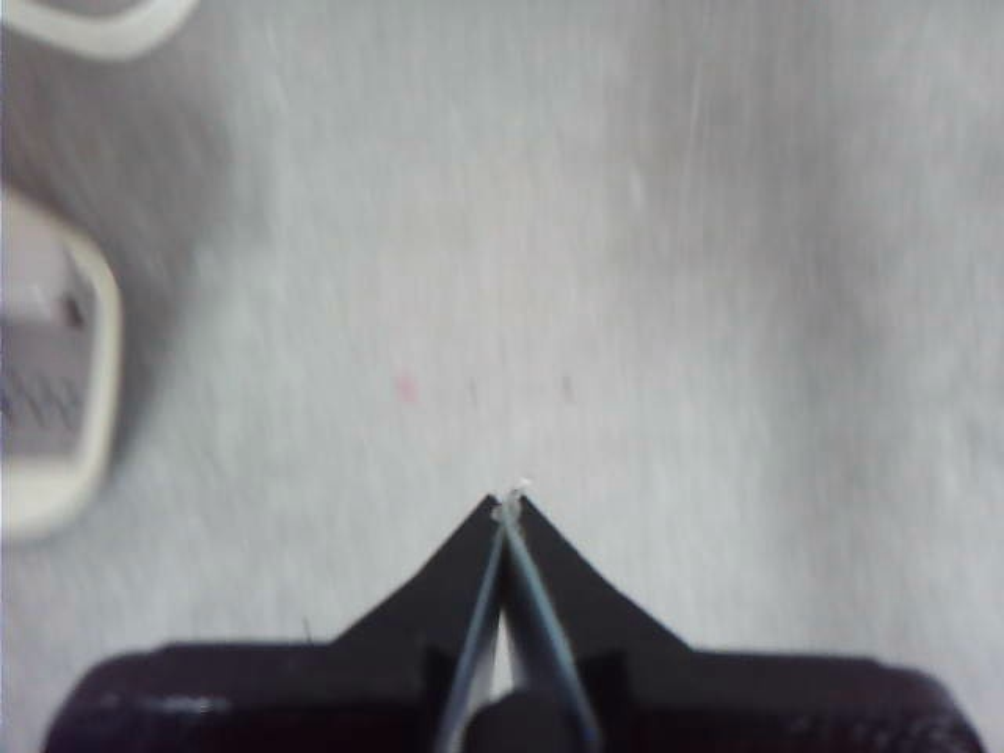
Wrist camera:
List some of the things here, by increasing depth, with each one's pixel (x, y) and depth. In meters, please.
1. white plastic container: [60, 309]; 0.251 m
2. white cable: [129, 33]; 0.394 m

